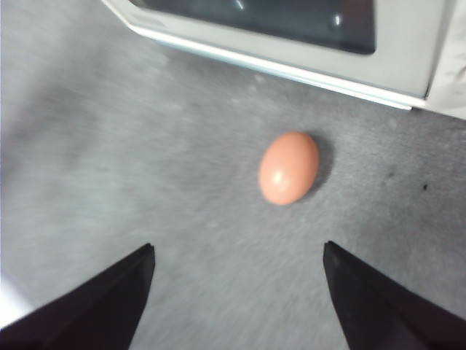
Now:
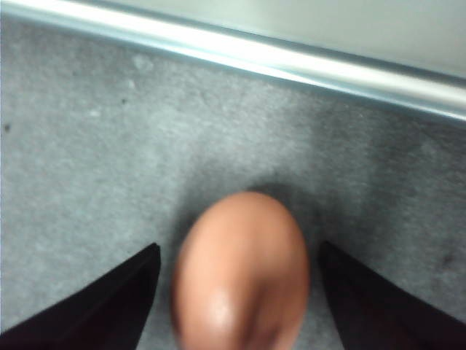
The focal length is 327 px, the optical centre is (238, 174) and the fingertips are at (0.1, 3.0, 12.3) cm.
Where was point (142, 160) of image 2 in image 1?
[254, 122]
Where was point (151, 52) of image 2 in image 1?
[265, 74]
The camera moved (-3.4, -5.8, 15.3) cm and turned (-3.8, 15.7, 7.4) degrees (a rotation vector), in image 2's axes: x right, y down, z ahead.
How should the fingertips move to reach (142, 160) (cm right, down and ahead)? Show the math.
Match in image 1: (254, 122)
Lens distortion: small
With the camera's turn undone = (254, 122) rotated by (3.8, -15.7, -7.4) degrees = (154, 102)
Disparity in y = 102 - 160 = -58 px
Pixels from centre = 102 - 174 = -72 px
Depth = (focal length * move down - pixels from centre * move ahead) / disparity = (327 * (-5.8) - (-72) * 15.3) / (-58) = (-1896.6 - (-1101.6)) / (-58) = -795 / (-58) = 13.7 cm
Right of the camera = (x - centre x) * depth / focal length = (142 - 238) * 13.7 / 327 = -4.0 cm
Down from the camera = (y - centre y) * depth / focal length = (160 - 174) * 13.7 / 327 = -0.6 cm
From the fingertips = (right, down, depth) - fingertips = (-4.0, -0.6, 13.7) - (0.1, 3.0, 12.3) = (-4.1, -3.6, 1.4) cm
If I closed now, would that point be between the fingertips? no
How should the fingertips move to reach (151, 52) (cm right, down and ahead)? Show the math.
Match in image 1: (265, 74)
Lens distortion: small
With the camera's turn undone = (265, 74) rotated by (3.8, -15.7, -7.4) degrees = (159, 50)
Disparity in x = 159 - 151 = 8 px, too small to triangulate
Depth by eye ≈ 14.2 cm
Right of the camera = (x - centre x) * depth / focal length = (151 - 238) * 14.2 / 327 = -3.8 cm
Down from the camera = (y - centre y) * depth / focal length = (52 - 174) * 14.2 / 327 = -5.3 cm
From the fingertips = (right, down, depth) - fingertips = (-3.8, -5.3, 14.2) - (0.1, 3.0, 12.3) = (-3.9, -8.3, 1.9) cm
If I closed now, would that point be between the fingertips? no
